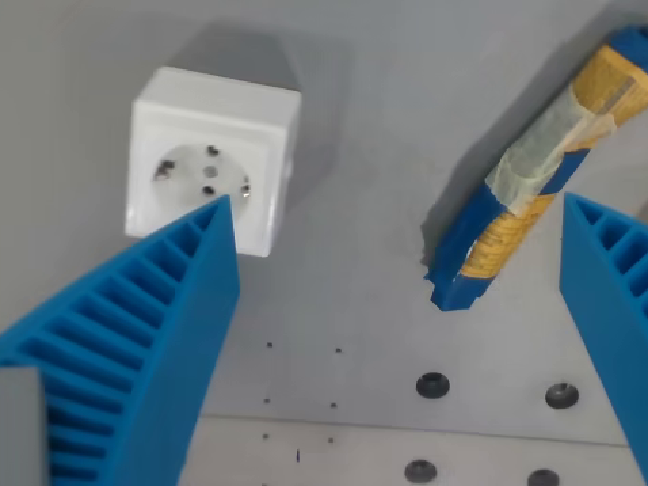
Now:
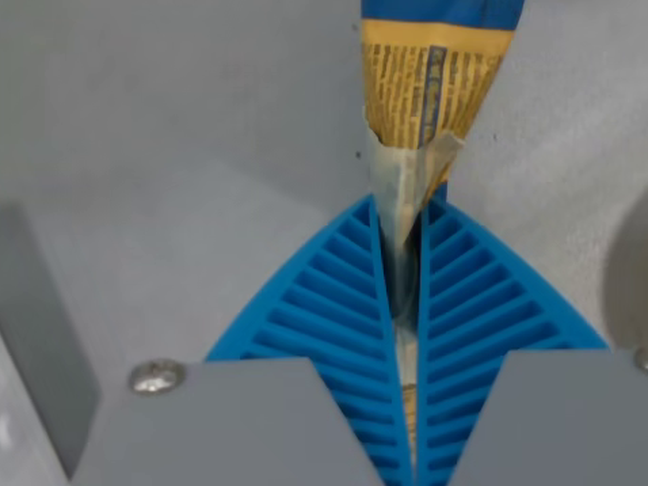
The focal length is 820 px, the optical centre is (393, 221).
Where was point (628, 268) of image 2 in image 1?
[637, 218]
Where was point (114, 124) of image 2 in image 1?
[423, 31]
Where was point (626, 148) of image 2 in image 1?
out of view
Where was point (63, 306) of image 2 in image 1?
[335, 115]
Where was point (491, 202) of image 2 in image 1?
[590, 155]
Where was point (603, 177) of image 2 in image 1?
out of view
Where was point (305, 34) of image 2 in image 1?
[547, 30]
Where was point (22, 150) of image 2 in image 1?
[367, 23]
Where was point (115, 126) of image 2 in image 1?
[423, 33]
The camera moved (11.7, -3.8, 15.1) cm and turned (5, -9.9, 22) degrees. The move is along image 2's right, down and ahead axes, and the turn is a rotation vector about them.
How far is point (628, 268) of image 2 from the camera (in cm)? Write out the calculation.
Same point in image 1: (637, 218)
Lens distortion: small
With the camera's turn undone = (637, 218) rotated by (-5, 9.9, -22) degrees = (791, 165)
Shift in x = 791 - 628 = 163 px
Pixels from centre = 791 - 393 = 398 px
Depth = (focal length * move right - pixels from centre * move ahead) / shift = (820 * 11.7 - 398 * 15.1) / 163 = (9594 - 6009.8) / 163 = 3584.2 / 163 = 22.0 cm
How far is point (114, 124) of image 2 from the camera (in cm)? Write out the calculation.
Same point in image 1: (423, 31)
Lens distortion: small
With the camera's turn undone = (423, 31) rotated by (-5, 9.9, -22) degrees = (502, 77)
Shift in x = 502 - 114 = 388 px
Pixels from centre = 502 - 393 = 109 px
Depth = (focal length * move right - pixels from centre * move ahead) / shift = (820 * 11.7 - 109 * 15.1) / 388 = (9594 - 1645.9) / 388 = 7948.1 / 388 = 20.5 cm
